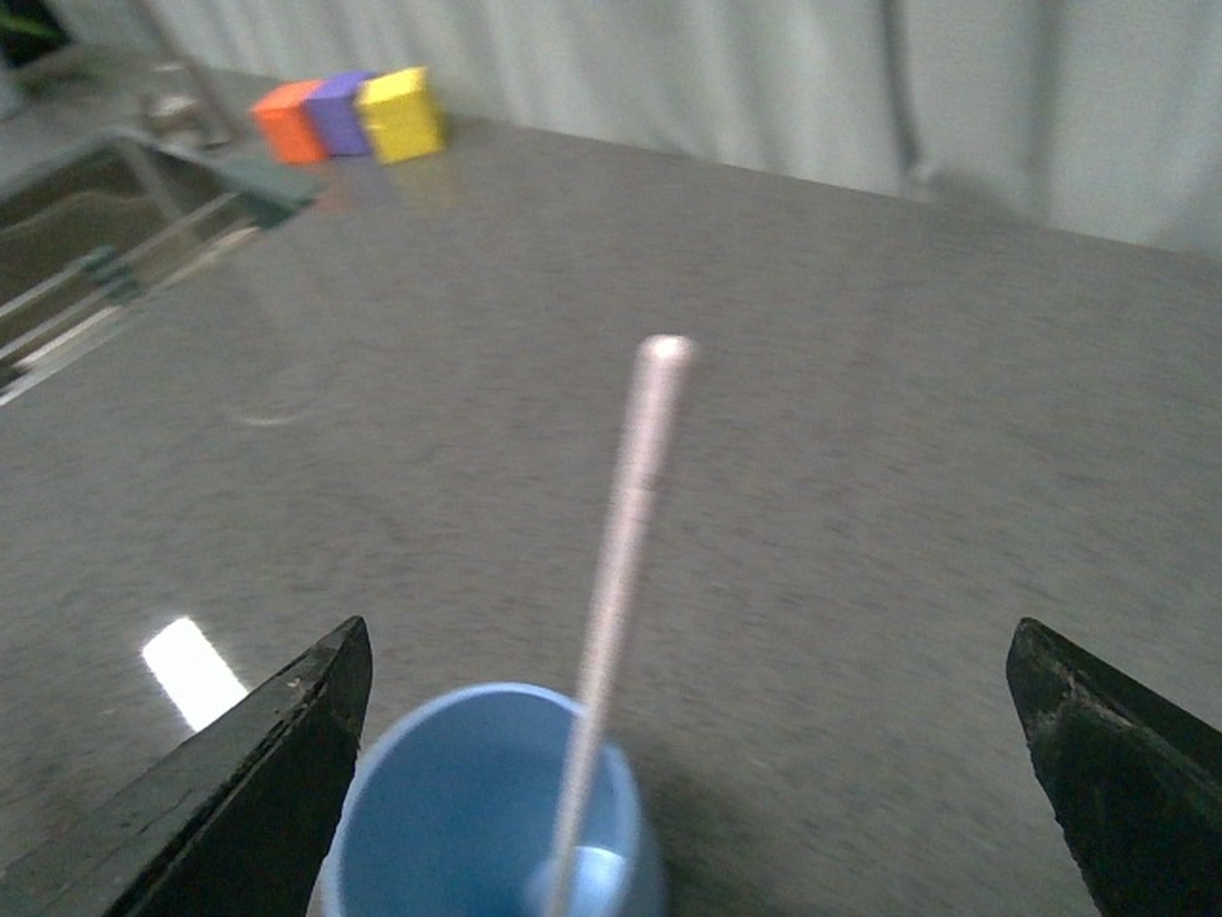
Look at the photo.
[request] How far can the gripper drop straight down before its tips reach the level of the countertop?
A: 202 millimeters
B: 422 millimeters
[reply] A
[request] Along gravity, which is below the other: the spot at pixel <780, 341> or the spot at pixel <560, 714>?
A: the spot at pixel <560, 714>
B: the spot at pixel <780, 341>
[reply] B
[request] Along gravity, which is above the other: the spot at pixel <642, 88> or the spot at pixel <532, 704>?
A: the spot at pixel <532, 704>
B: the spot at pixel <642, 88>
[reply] A
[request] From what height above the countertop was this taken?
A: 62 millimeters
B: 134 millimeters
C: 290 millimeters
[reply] C
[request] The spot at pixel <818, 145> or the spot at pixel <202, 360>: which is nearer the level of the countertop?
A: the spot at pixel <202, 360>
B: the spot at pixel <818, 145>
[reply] A
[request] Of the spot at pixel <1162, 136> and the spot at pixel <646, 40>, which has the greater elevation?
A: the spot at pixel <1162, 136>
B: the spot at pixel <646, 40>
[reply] B
